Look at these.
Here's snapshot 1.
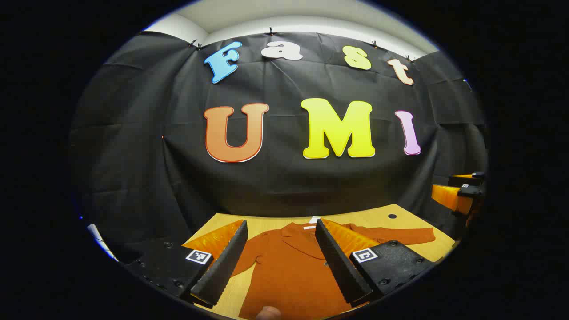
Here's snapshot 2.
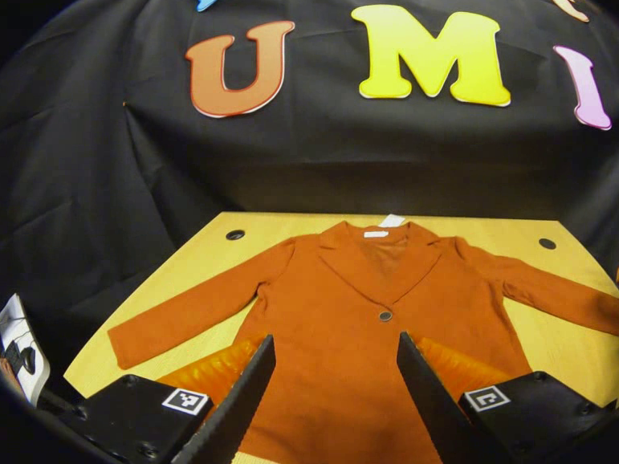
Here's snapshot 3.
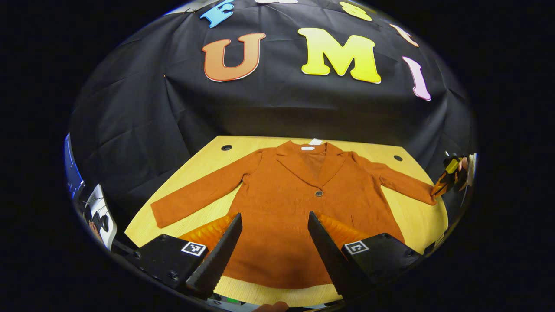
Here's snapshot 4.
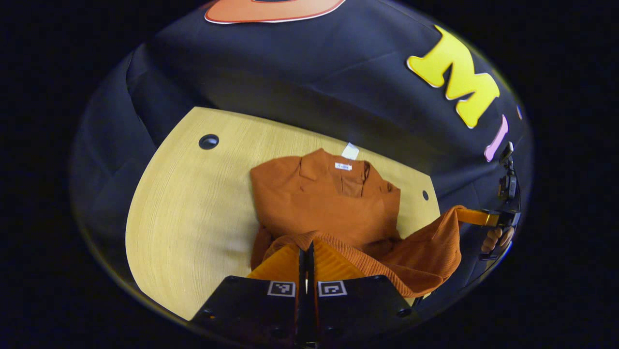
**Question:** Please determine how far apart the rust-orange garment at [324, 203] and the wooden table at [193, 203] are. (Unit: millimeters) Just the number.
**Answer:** 277

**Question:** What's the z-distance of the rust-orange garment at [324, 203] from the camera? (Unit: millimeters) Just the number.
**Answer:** 325

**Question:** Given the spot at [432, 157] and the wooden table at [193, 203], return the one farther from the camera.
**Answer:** spot at [432, 157]

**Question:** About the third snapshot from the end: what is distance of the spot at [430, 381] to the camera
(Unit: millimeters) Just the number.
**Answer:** 82

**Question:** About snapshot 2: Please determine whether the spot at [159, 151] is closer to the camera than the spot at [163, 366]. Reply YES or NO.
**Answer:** NO

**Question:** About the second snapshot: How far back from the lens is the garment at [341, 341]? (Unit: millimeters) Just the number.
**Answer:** 333

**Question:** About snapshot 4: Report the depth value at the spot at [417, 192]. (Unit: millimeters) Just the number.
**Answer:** 555

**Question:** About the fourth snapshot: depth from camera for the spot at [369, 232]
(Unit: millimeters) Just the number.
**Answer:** 332

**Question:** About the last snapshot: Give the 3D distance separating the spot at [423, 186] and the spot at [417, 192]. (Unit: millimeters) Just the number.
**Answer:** 91

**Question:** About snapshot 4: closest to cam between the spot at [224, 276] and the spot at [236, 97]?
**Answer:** spot at [224, 276]

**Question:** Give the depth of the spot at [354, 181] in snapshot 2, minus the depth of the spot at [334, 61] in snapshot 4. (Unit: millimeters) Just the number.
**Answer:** 411

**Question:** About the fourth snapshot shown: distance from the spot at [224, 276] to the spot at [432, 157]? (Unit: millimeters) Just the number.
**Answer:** 734

